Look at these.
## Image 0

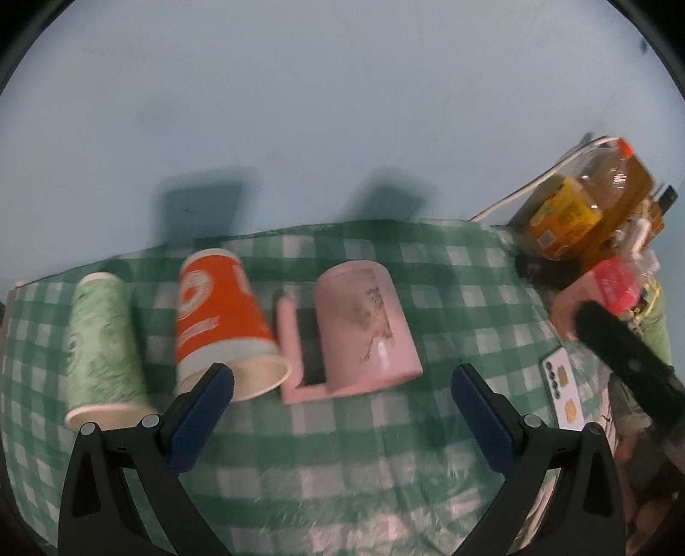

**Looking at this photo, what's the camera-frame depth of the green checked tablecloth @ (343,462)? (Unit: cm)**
19.3

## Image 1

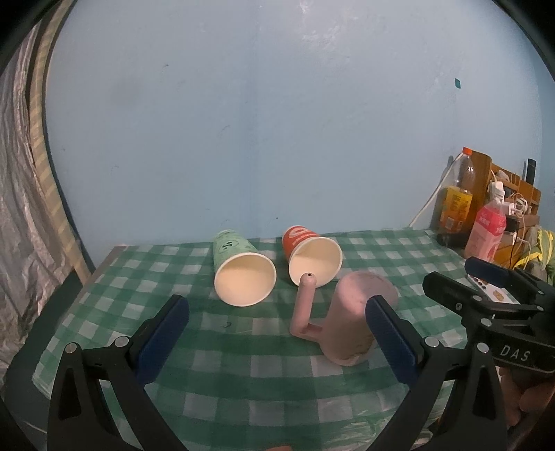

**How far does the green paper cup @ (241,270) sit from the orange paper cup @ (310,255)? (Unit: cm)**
12.2

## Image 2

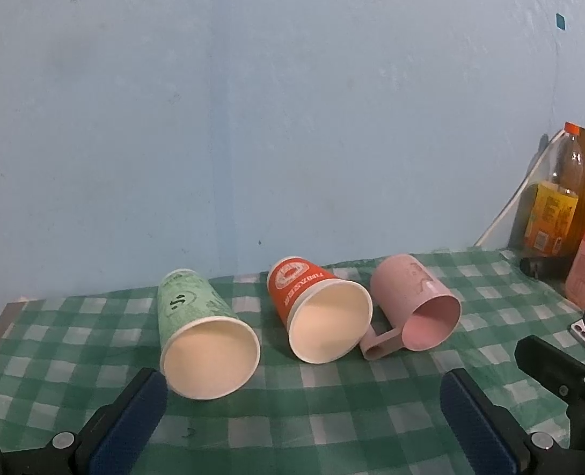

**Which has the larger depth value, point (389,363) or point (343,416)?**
point (389,363)

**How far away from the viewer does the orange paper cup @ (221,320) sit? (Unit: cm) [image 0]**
15.9

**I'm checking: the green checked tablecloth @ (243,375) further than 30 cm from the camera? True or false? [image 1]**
False

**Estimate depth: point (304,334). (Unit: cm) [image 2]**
32.6

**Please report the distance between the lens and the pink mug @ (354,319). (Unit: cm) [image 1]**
17.8

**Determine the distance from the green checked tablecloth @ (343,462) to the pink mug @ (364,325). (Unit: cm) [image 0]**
12.7

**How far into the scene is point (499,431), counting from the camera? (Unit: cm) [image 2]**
6.2

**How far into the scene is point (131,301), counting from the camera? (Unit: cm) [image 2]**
39.4

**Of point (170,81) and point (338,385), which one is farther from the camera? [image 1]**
point (170,81)

